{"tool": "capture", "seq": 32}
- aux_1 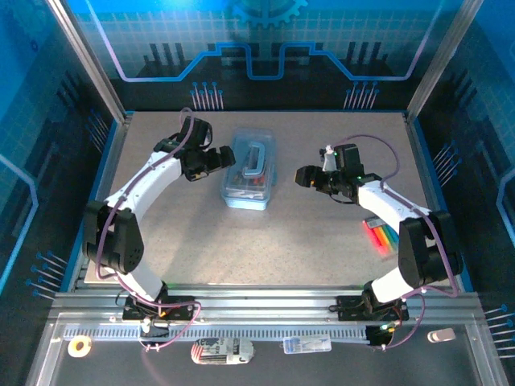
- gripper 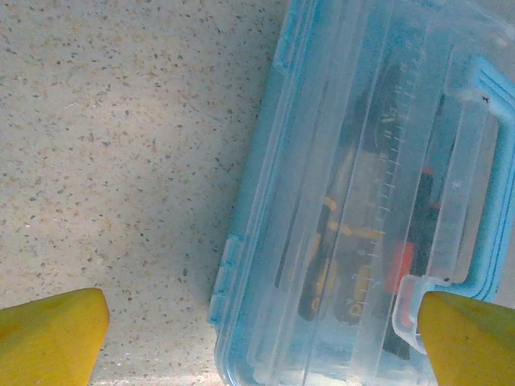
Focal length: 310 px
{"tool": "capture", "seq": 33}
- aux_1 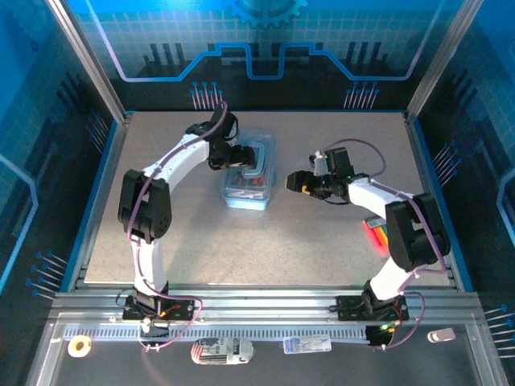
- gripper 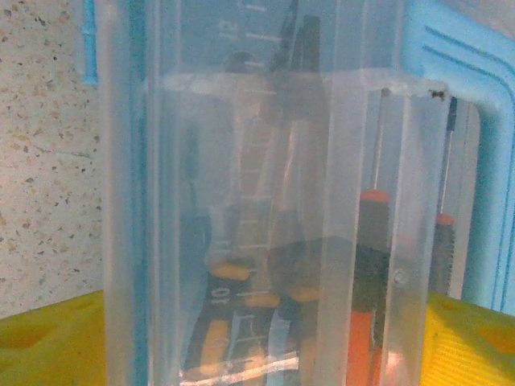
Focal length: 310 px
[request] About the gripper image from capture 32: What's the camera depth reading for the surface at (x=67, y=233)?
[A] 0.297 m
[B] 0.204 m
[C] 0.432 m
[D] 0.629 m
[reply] B
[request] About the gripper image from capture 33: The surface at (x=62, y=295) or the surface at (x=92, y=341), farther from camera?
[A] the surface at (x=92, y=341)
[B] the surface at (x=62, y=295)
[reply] B
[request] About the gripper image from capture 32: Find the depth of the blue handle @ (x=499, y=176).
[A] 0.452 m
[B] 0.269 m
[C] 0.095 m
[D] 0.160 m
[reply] D
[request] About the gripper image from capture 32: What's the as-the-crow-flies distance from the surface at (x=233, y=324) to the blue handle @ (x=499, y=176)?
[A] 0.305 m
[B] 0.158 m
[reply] B
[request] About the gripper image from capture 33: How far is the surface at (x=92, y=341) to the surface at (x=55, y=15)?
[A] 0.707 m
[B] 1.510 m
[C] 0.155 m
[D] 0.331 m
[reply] C
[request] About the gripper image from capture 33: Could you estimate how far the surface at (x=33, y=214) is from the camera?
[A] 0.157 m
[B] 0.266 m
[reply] A
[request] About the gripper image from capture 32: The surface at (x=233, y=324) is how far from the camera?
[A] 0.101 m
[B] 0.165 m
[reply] B
